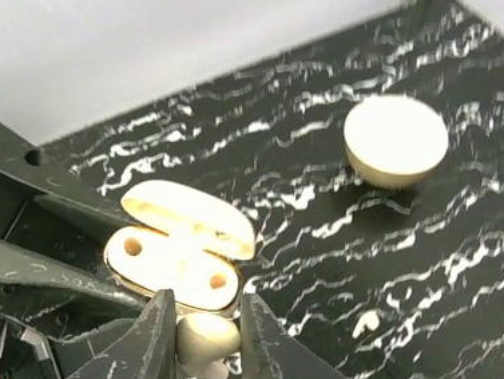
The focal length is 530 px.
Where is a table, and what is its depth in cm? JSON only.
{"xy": [477, 81], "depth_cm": 71.9}
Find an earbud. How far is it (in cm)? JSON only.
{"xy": [210, 346], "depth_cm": 13.8}
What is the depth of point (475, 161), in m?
0.646
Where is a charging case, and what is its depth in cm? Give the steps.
Pixel: (177, 265)
Endpoints: (123, 229), (233, 267)
Size in pixels = √((233 − 123)² + (267 − 229)²) = 116 px
Actual size ≈ 4.5 cm
Depth = focal length × actual size / size in pixels = 530 × 4.5 / 116 = 20.6 cm
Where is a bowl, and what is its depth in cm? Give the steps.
Pixel: (395, 141)
Endpoints: (345, 141), (448, 141)
Size in pixels = 448 − 345 = 103 px
Actual size ≈ 11.5 cm
Depth = focal length × actual size / size in pixels = 530 × 11.5 / 103 = 59.2 cm
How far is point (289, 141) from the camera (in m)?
0.678
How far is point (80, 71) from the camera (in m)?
0.694
